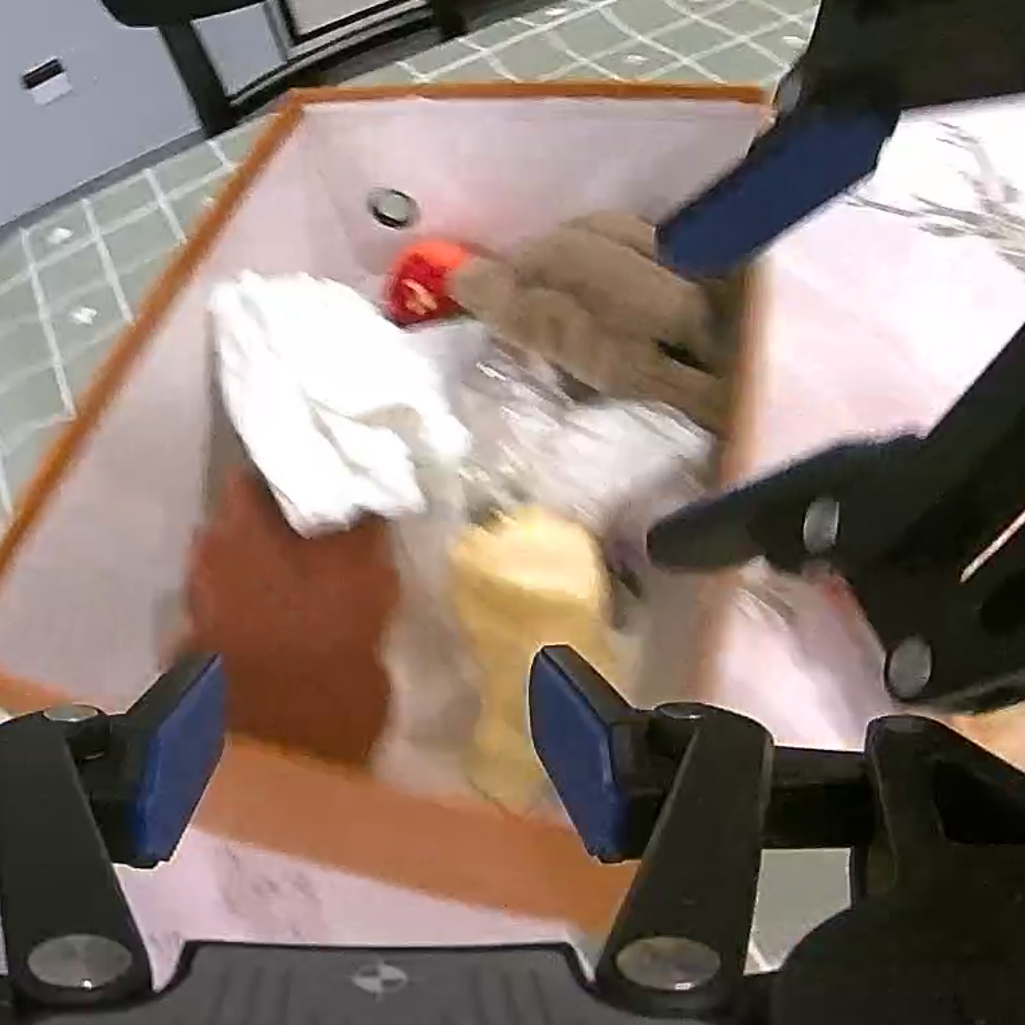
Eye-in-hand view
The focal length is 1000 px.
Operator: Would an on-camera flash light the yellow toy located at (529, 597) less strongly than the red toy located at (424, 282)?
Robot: no
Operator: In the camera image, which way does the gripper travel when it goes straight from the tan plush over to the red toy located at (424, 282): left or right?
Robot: left
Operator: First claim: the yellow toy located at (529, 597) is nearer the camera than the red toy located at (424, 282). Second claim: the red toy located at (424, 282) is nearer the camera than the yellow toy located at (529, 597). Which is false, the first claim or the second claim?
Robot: the second claim
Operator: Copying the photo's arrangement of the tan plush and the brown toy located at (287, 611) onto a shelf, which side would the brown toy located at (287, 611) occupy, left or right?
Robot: left
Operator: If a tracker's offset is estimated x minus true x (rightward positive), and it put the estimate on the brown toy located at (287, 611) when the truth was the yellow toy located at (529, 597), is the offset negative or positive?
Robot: negative
